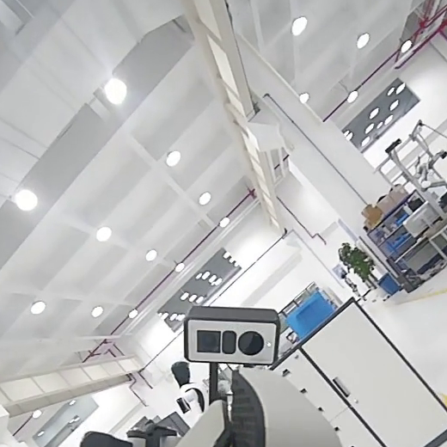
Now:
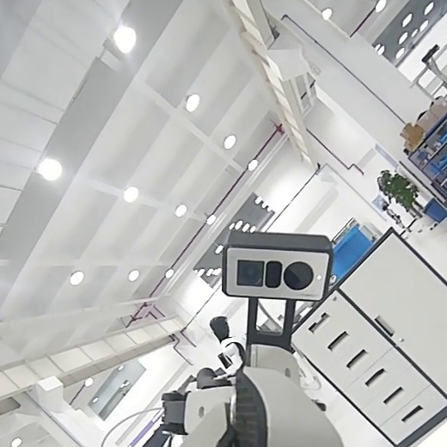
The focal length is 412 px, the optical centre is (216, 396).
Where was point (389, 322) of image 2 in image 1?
[346, 384]
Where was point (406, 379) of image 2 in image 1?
[358, 439]
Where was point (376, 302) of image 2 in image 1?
[334, 363]
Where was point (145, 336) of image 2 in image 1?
[102, 373]
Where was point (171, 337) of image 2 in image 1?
[128, 376]
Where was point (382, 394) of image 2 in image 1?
out of view
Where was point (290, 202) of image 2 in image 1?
[256, 261]
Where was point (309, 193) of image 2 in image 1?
[274, 255]
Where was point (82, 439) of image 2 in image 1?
out of view
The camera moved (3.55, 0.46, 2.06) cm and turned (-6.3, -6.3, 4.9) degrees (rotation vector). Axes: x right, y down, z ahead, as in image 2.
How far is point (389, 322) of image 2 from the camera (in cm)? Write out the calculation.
In image 1: (346, 384)
Lens distortion: small
Without the rotation = (346, 384) rotated by (6.3, 6.3, -4.9) degrees = (396, 323)
Disparity in x = 396 - 389 = 7 px, too small to triangulate
Depth by eye: about 206.4 cm
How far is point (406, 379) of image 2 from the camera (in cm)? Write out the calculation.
In image 1: (358, 439)
Lens distortion: small
Without the rotation = (358, 439) rotated by (6.3, 6.3, -4.9) degrees = (412, 380)
Disparity in x = 412 - 406 = 6 px, too small to triangulate
Depth by eye: about 210.4 cm
